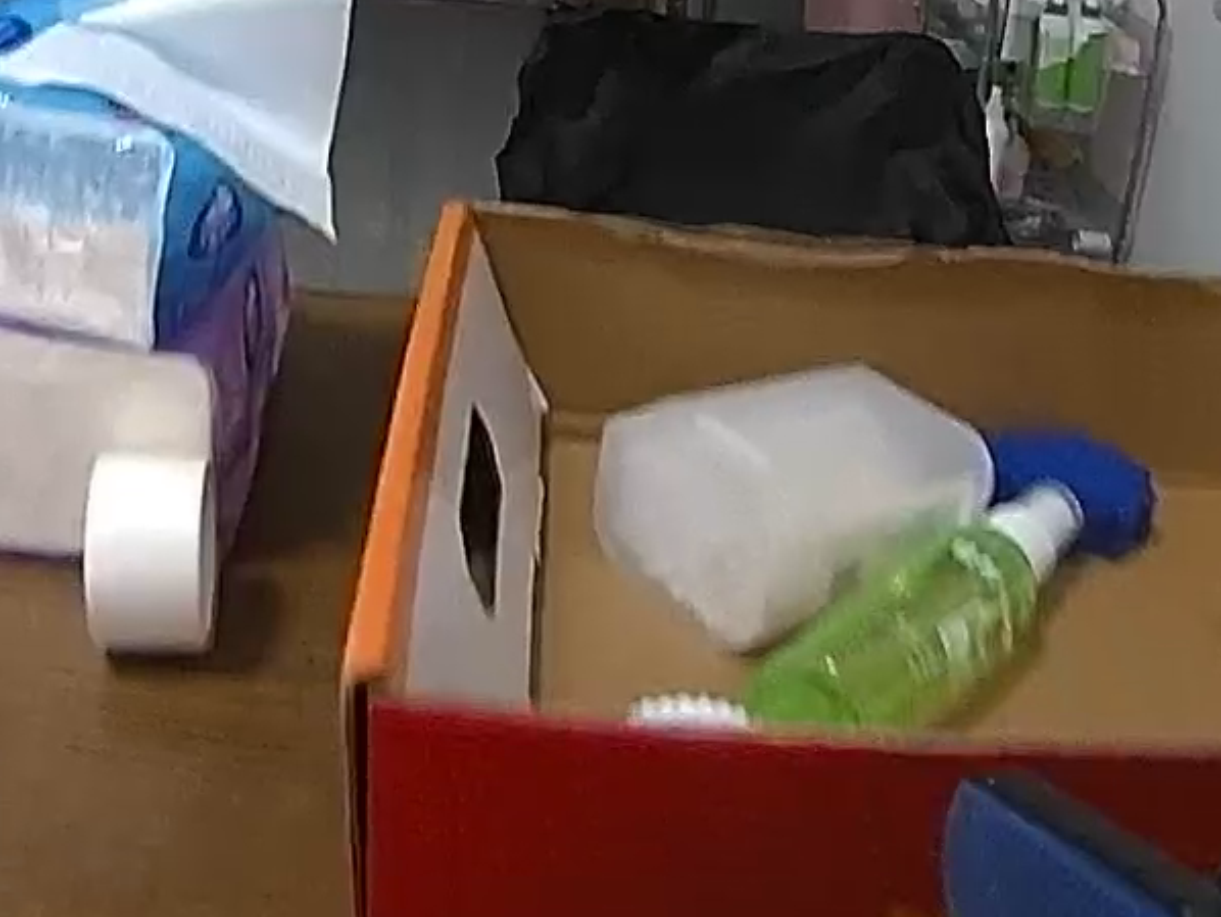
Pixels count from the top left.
The small white roll at (148, 507) is approximately 1 inch in width.
Comparing the green bottle with the red cardboard box, the nearer to the camera is the red cardboard box.
The green bottle at (932, 628) and the red cardboard box at (546, 856) sit about 5 inches from each other.
By my estimate, the small white roll at (148, 507) is 13 inches from the camera.
